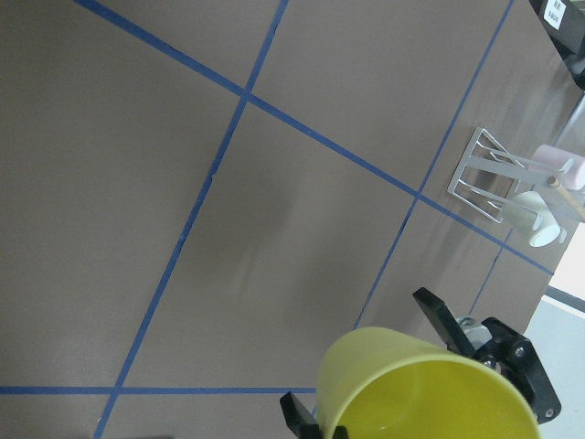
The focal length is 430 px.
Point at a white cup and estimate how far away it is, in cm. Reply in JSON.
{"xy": [521, 219], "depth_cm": 77.0}
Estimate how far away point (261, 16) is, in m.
0.48
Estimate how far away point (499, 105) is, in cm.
81.1
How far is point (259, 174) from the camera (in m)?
0.54
